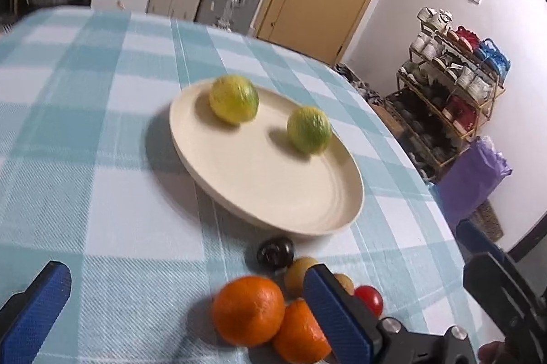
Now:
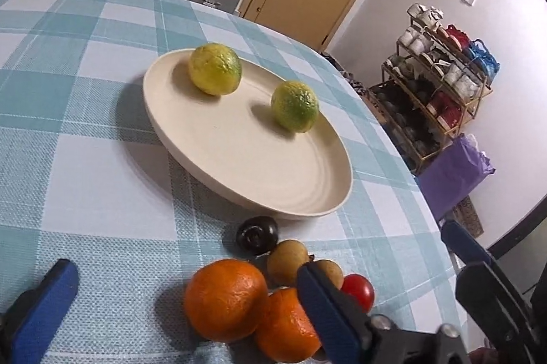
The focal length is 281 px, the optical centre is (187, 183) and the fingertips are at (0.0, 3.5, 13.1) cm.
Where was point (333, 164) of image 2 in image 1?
[346, 182]
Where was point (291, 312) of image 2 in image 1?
[304, 319]
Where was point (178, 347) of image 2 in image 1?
[206, 352]
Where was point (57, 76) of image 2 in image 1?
[88, 110]
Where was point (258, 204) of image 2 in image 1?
[275, 226]
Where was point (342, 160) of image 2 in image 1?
[355, 178]
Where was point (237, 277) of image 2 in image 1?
[256, 290]
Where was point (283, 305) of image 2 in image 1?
[297, 314]
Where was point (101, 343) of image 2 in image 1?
[141, 349]
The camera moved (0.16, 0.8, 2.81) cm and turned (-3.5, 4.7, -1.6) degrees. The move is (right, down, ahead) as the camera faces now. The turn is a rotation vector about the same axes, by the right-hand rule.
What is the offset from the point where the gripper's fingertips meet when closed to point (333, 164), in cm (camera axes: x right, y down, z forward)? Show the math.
Same point in image 1: (346, 182)
Lens distortion: too large to triangulate
Estimated depth ≈ 30.1 cm
Right of the camera ≈ 17.3 cm
Down from the camera ≈ -2.3 cm
Offset = (right, down, depth) - fingertips = (17.3, -2.3, 30.1) - (0.0, 3.5, 13.1) = (17.3, -5.8, 17.0) cm
Between the fingers? no
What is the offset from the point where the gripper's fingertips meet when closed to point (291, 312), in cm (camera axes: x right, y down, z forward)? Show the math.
Same point in image 1: (304, 319)
Lens distortion: too large to triangulate
Estimated depth ≈ 13.8 cm
Right of the camera ≈ 5.8 cm
Down from the camera ≈ 7.3 cm
Offset = (right, down, depth) - fingertips = (5.8, 7.3, 13.8) - (0.0, 3.5, 13.1) = (5.8, 3.8, 0.7) cm
Between the fingers? no
